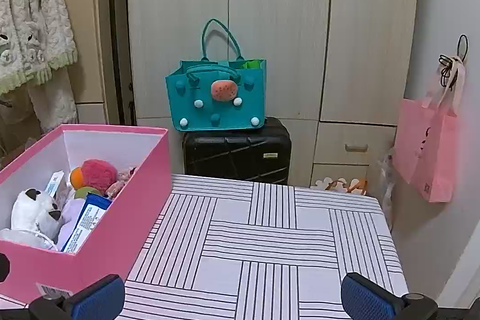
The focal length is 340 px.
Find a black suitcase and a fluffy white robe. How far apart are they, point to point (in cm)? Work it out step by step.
Black suitcase: at (237, 154), depth ≈ 108.0 cm
Fluffy white robe: at (6, 18), depth ≈ 77.6 cm
Difference across the image ≈ 84.7 cm
Depth difference = 108.0 - 77.6 = 30.4 cm
Total distance = √(difference across the image² + depth difference²) = √(84.7² + 30.4²) = 90.0 cm
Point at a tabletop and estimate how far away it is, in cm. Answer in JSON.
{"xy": [269, 249], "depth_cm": 45.0}
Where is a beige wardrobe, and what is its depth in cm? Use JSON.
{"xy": [273, 0], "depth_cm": 100.3}
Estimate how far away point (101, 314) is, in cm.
10.6
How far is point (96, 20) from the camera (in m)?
1.11
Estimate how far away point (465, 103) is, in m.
0.77
